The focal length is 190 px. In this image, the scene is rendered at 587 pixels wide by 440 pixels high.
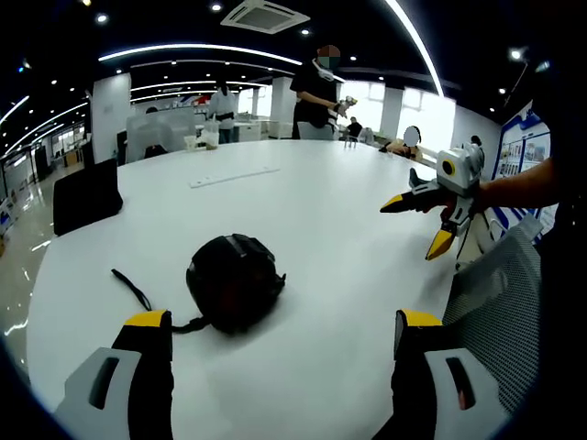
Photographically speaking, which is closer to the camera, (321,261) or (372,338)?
(372,338)

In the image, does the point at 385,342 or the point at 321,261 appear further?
the point at 321,261

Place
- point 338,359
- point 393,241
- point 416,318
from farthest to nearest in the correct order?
1. point 393,241
2. point 338,359
3. point 416,318

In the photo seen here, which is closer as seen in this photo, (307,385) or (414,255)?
(307,385)

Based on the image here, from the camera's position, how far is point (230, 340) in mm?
165

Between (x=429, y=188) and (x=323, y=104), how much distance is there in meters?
1.509

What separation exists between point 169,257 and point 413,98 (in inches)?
230.16

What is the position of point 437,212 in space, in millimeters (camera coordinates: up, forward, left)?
(37, 504, -490)

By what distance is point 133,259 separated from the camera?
0.758 ft

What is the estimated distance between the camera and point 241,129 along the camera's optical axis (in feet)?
10.608

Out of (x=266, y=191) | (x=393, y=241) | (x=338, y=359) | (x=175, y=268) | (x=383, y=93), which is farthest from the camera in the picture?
(x=383, y=93)

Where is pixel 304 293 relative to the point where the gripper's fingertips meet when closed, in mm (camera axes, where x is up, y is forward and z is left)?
(-28, 112, -16)

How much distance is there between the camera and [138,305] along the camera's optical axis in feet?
0.561

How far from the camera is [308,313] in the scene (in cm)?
20.3

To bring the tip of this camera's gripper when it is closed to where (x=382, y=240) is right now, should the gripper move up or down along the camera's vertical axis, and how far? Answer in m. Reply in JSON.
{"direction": "up", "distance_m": 0.026}

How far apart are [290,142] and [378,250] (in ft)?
3.619

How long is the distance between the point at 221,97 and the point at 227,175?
253.4 centimetres

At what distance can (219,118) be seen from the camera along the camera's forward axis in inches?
95.97

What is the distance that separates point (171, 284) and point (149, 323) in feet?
0.545

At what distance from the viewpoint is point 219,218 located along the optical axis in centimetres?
35.3

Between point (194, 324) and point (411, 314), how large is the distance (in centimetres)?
19.3

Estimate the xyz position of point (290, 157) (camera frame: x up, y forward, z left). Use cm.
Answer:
(29.9, 84.3, -0.7)

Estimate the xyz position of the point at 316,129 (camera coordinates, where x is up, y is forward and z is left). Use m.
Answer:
(0.810, 1.531, -0.243)

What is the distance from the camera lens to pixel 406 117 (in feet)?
12.843

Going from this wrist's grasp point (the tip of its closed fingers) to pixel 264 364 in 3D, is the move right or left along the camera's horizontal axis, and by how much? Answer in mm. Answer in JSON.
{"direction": "left", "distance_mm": 27}

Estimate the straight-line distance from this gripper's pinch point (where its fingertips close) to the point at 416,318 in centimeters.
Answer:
7.7

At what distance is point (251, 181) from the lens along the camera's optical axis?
532 millimetres
